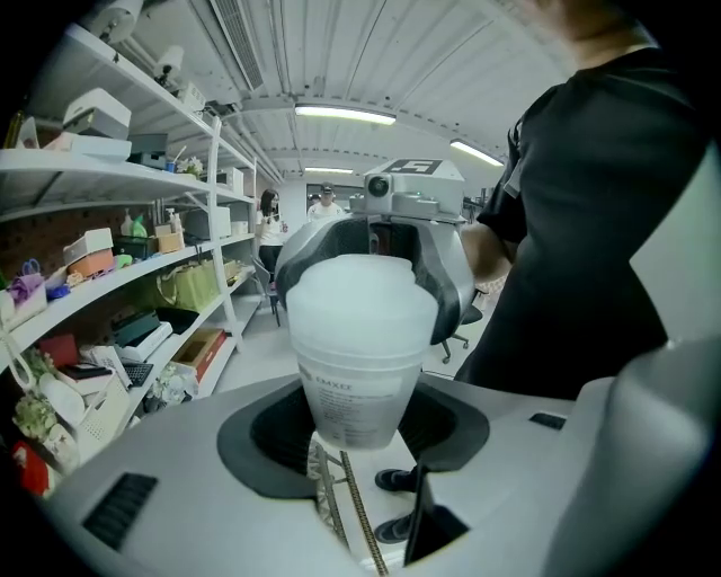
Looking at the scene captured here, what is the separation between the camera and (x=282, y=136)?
238.8 cm

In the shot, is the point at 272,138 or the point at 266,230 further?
the point at 272,138

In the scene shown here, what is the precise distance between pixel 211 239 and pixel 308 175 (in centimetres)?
450.2

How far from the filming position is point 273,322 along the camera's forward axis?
1.867 meters

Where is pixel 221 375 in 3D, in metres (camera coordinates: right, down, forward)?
(-1.089, 0.716, 1.079)

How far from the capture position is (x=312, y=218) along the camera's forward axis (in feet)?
6.930

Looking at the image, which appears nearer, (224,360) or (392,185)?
(392,185)

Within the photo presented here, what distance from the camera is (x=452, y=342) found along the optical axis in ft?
5.416

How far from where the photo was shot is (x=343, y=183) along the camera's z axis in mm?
4734

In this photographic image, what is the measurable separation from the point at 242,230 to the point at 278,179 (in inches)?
134.83

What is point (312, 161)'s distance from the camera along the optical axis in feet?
11.801

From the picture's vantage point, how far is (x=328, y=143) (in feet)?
9.322

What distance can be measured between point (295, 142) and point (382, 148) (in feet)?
5.829

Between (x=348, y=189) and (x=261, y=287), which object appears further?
(x=348, y=189)

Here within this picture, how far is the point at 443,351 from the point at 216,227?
223.9cm

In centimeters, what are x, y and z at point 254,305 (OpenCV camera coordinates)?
(-120.9, 21.7, 185.2)

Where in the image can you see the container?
[358, 394]

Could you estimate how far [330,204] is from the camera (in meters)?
2.066
